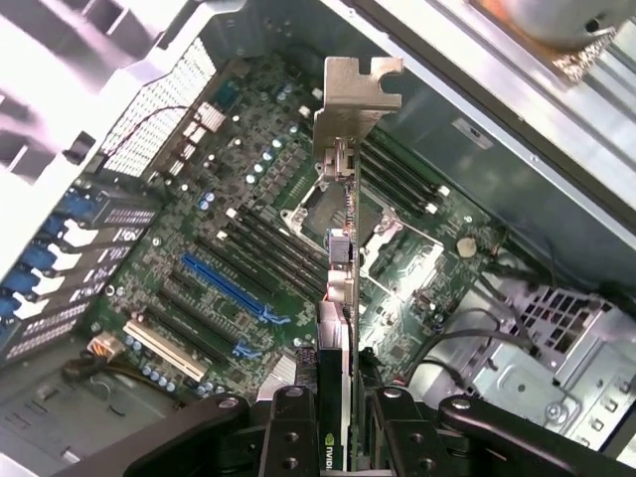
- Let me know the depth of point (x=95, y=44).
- Approx. 37.1 cm
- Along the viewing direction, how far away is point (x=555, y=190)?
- Approx. 24.0 cm
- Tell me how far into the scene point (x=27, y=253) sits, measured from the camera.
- Approx. 24.3 cm
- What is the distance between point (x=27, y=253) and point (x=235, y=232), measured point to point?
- Approx. 16.5 cm
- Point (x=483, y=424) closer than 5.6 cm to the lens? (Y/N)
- N
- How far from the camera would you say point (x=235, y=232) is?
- Approx. 36.9 cm
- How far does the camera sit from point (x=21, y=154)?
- Approx. 33.8 cm
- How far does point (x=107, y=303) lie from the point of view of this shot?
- Approx. 37.0 cm
